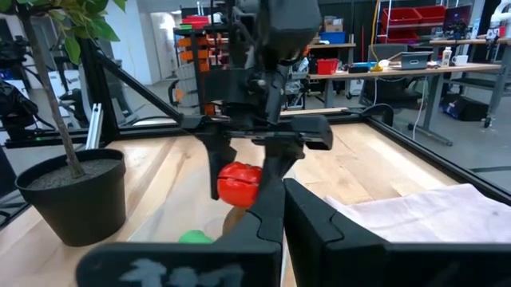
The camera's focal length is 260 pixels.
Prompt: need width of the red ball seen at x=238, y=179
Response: About 1.7 inches.

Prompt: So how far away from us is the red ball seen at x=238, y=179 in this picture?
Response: About 10.6 inches from the camera.

